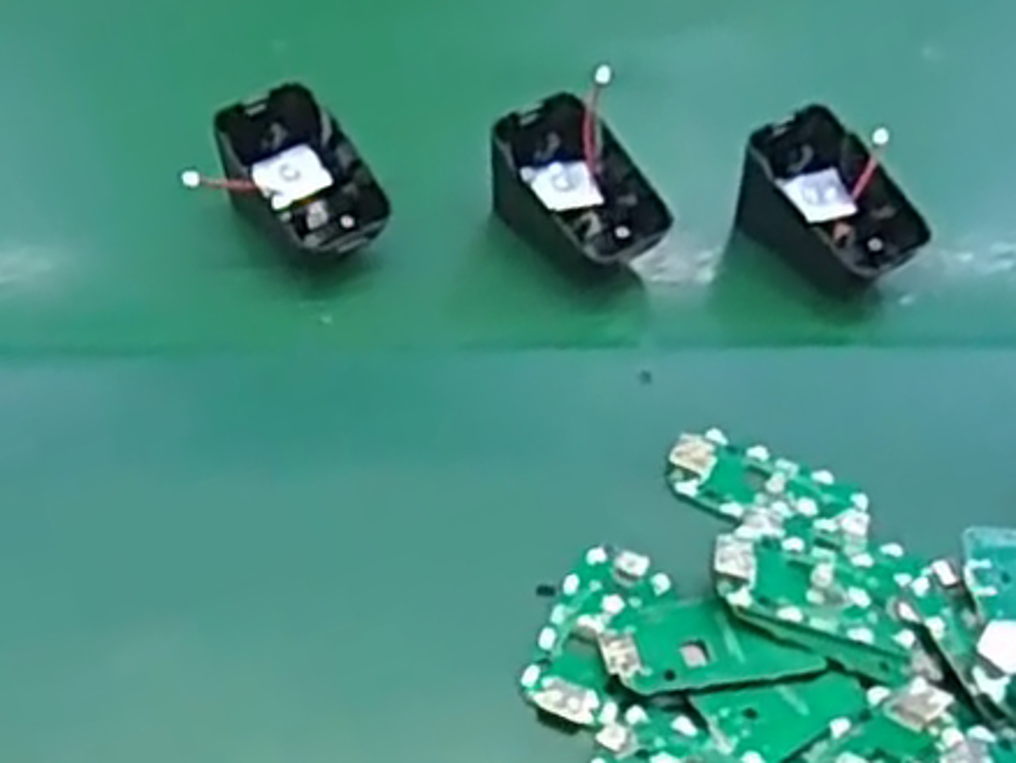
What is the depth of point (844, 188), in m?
0.524
